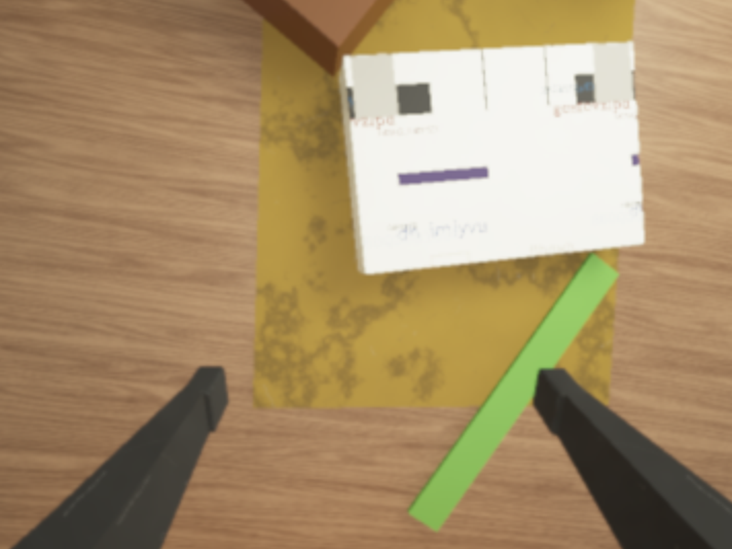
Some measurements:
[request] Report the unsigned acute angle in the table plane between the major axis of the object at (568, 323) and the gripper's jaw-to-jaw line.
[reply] 54 degrees.
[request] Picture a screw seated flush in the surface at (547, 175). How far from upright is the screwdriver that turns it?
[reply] 0 degrees.
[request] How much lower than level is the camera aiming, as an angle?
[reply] 81 degrees.
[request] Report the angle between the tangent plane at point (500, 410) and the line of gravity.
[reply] 90 degrees.
